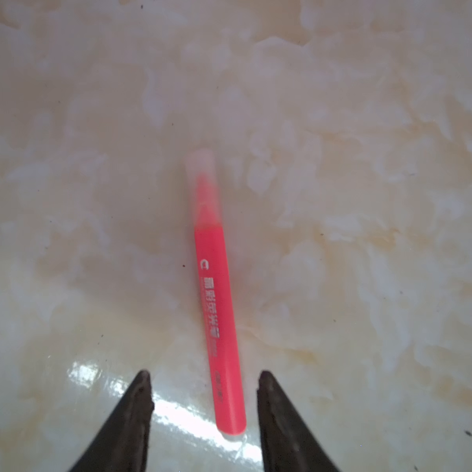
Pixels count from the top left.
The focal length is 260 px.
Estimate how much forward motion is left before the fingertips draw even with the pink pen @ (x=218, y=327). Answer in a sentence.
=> Measured along the approach axis, the fingertips are short of the pink pen @ (x=218, y=327) by 3.4cm.
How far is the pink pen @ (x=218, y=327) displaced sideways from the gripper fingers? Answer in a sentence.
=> Seen from the wrist camera, the pink pen @ (x=218, y=327) is offset from the fingertips by 0.9cm to the right.
